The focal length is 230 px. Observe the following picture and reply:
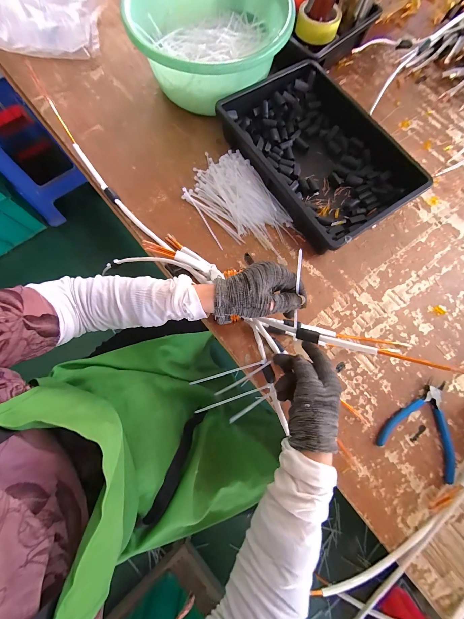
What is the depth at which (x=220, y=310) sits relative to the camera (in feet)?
0.913

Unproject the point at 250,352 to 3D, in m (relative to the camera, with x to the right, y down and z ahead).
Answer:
(0.032, 0.074, 0.387)

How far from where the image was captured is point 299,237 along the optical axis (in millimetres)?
438

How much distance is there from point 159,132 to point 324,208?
0.387 m

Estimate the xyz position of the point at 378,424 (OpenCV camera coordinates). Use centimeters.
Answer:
(23.5, 18.4, 36.1)

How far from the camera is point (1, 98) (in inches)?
29.66

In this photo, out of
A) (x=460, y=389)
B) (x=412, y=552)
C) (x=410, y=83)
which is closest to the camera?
(x=412, y=552)

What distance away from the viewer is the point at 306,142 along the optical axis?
0.486 meters

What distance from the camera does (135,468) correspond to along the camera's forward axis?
35.3cm

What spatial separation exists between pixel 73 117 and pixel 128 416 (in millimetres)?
614

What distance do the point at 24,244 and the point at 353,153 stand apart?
1557 millimetres

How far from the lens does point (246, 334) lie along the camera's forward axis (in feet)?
1.284

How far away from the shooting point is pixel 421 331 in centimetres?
40.3

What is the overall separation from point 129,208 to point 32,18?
0.455 m

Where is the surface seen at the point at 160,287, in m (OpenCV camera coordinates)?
(-0.095, -0.029, 0.297)

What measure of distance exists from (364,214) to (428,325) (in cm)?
23.6

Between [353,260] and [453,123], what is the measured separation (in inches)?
17.55

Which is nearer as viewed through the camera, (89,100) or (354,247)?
(354,247)

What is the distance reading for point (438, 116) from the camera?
0.527 meters

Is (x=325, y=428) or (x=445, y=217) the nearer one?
(x=325, y=428)

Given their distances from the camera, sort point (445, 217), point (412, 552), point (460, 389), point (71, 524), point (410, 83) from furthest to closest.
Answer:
1. point (410, 83)
2. point (445, 217)
3. point (460, 389)
4. point (412, 552)
5. point (71, 524)

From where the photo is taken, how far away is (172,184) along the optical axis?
456 mm

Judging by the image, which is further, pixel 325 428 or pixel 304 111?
pixel 304 111
